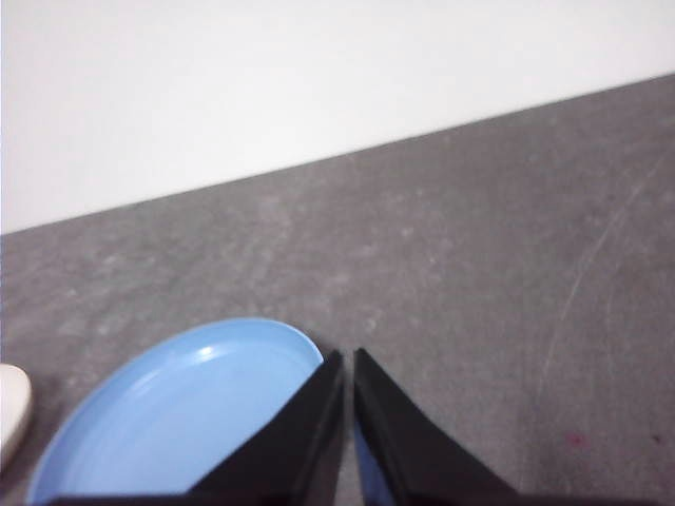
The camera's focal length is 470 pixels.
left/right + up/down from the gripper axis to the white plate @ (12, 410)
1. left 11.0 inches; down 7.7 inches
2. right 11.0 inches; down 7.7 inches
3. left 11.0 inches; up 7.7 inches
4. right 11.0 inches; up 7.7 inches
1.
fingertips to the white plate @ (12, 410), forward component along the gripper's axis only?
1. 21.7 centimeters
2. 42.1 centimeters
1.
